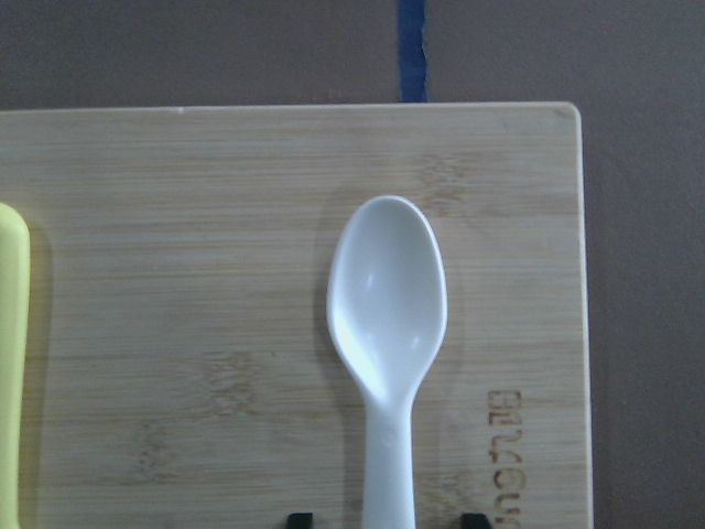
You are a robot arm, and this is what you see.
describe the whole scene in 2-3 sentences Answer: A white spoon lies on a light wooden board with its handle running off the bottom of the frame, and a yellow object with a rounded end is partly visible at the left edge. The board has a dark marking near its lower right and sits on a dark brownish-gray surface with a blue strip at the top. Two small dark tips, probably the gripper's, show at the bottom edge on either side of the handle.
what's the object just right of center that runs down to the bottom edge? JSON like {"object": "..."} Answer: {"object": "white spoon"}
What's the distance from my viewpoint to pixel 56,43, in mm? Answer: Roughly 163 millimetres.
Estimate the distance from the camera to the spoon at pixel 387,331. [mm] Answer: 147 millimetres, roughly.
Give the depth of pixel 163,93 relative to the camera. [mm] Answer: 163 millimetres, roughly.
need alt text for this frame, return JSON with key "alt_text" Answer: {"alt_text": "White spoon lying on a light wooden board, with part of a yellow object at the left edge"}
